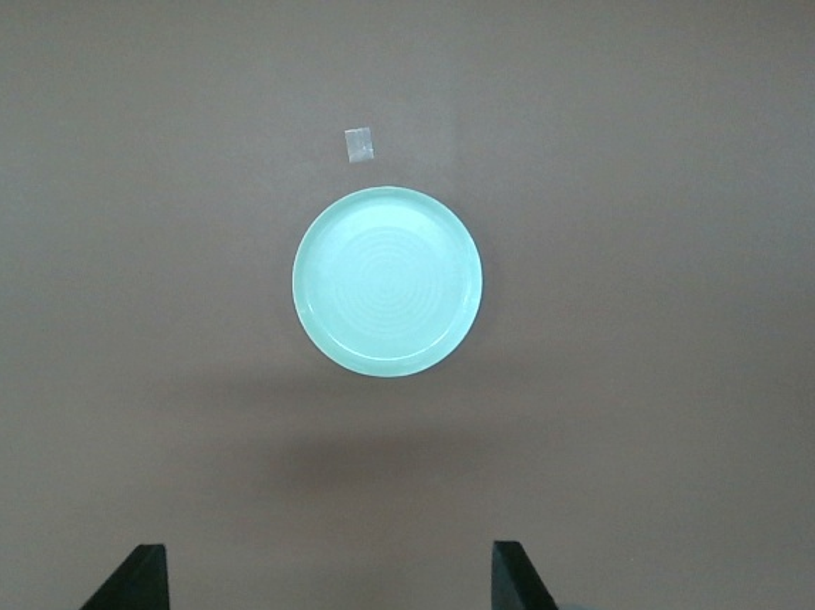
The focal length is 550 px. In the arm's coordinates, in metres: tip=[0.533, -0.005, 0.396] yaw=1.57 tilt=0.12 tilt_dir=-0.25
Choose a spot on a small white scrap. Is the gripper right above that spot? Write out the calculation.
Small white scrap: at (358, 141)
Where the gripper would land: (366, 329)
Offset right in the image ≈ -0.003 m
Offset up in the image ≈ 0.182 m
Image right, in the arm's axes = (cos(yaw), sin(yaw)) = (cos(1.57), sin(1.57)) = (0.001, 1.000)
Image up, in the arm's axes = (-sin(yaw), cos(yaw)) = (-1.000, 0.001)
Move = offset right × image right + offset up × image up = -0.003 × (0.001, 1.000) + 0.182 × (-1.000, 0.001) = (-0.182, -0.003) m
Goal = tip + move = (0.533, -0.005) + (-0.182, -0.003) = (0.351, -0.008) m
Distance to move = √((-0.182)² + (-0.003)²) = 0.182 m
Lined up (within 0.02 m)? 0.182 ≥ 0.02, so no
